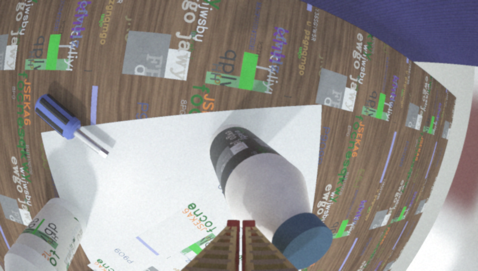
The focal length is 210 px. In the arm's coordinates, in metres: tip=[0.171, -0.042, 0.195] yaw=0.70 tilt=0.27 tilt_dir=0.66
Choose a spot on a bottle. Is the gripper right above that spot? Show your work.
Bottle: pixel (268, 194)
Spot straight below the gripper: (207, 147)
Gap right in the picture ≈ 0.019 m
Gap up in the picture ≈ 0.014 m (measured parallel to the ground, though from here the point appears below the landing spot)
Picture right, in the arm's axes = (cos(yaw), sin(yaw)) = (cos(0.70), sin(0.70)) = (0.765, 0.644)
Picture up, in the arm's axes = (-sin(yaw), cos(yaw)) = (-0.644, 0.765)
Move = gap right × picture right + gap up × picture up = 0.019 × (0.765, 0.644) + 0.014 × (-0.644, 0.765) = (0.006, 0.023) m
Target = tip + move = (0.171, -0.042) + (0.006, 0.023) = (0.177, -0.019) m
Distance to move = √(0.006² + 0.023²) = 0.024 m
Lined up (within 0.02 m)? 0.024 ≥ 0.02, so no
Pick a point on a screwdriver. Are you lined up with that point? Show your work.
Screwdriver: pixel (65, 122)
Spot straight below the gripper: (207, 147)
Gap right in the picture ≈ -0.156 m
Gap up in the picture ≈ 0.044 m
Picture right, in the arm's axes = (cos(yaw), sin(yaw)) = (cos(0.70), sin(0.70)) = (0.765, 0.644)
Picture up, in the arm's axes = (-sin(yaw), cos(yaw)) = (-0.644, 0.765)
Move = gap right × picture right + gap up × picture up = -0.156 × (0.765, 0.644) + 0.044 × (-0.644, 0.765) = (-0.148, -0.067) m
Target = tip + move = (0.171, -0.042) + (-0.148, -0.067) = (0.023, -0.109) m
Distance to move = √((-0.148)² + (-0.067)²) = 0.162 m
Lined up (within 0.02 m)? 0.162 ≥ 0.02, so no
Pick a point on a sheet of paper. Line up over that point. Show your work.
Sheet of paper: pixel (172, 238)
Spot straight below the gripper: (207, 147)
Gap right in the picture ≈ -0.057 m
Gap up in the picture ≈ -0.130 m
Picture right, in the arm's axes = (cos(yaw), sin(yaw)) = (cos(0.70), sin(0.70)) = (0.765, 0.644)
Picture up, in the arm's axes = (-sin(yaw), cos(yaw)) = (-0.644, 0.765)
Move = gap right × picture right + gap up × picture up = -0.057 × (0.765, 0.644) + (-0.130) × (-0.644, 0.765) = (0.040, -0.136) m
Target = tip + move = (0.171, -0.042) + (0.040, -0.136) = (0.211, -0.178) m
Distance to move = √(0.040² + (-0.136)²) = 0.142 m
Lined up before moving (within 0.02 m)? 0.142 ≥ 0.02, so no
